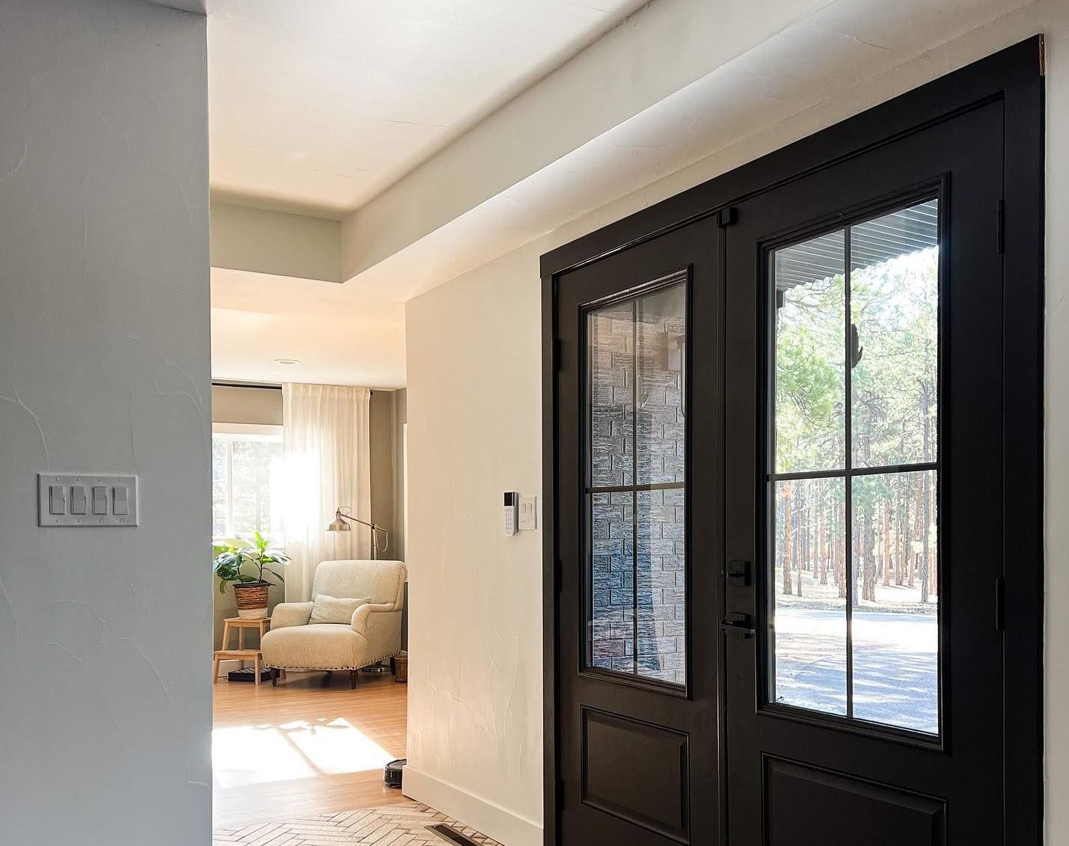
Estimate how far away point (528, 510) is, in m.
3.557
